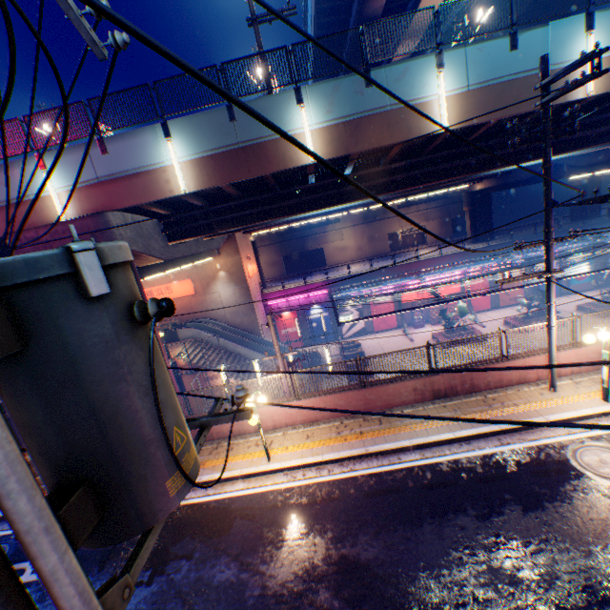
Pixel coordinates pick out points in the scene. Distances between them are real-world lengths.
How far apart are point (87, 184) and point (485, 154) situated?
56.3 feet

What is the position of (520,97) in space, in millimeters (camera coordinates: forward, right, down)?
(10875, 7697, -7392)

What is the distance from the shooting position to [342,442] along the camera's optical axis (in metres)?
10.2

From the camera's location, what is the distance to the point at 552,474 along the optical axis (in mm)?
7750

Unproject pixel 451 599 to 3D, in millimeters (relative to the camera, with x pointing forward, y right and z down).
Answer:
(5773, 2769, 5584)

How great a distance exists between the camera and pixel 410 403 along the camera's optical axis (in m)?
11.3

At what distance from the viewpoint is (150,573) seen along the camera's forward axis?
297 inches

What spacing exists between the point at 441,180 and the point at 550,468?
12385mm

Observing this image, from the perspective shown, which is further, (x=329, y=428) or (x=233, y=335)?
(x=233, y=335)

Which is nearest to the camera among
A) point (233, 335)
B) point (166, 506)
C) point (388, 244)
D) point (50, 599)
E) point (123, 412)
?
point (123, 412)

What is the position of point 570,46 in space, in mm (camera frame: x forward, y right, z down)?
(10445, 9091, -8862)

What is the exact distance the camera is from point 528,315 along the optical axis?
2792cm

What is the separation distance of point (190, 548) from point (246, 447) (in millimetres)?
3423

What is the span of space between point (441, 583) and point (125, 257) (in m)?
8.13

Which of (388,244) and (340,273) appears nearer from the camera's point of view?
(340,273)

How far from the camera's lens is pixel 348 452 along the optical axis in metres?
9.71

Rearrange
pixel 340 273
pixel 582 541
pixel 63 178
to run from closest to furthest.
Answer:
1. pixel 582 541
2. pixel 63 178
3. pixel 340 273

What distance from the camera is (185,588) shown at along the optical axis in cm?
701

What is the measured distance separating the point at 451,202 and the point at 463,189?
40.8 ft

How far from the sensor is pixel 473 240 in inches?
1634

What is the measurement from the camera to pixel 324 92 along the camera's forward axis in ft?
35.8

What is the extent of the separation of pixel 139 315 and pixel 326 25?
37.8 metres

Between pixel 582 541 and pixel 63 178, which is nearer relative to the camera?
pixel 582 541
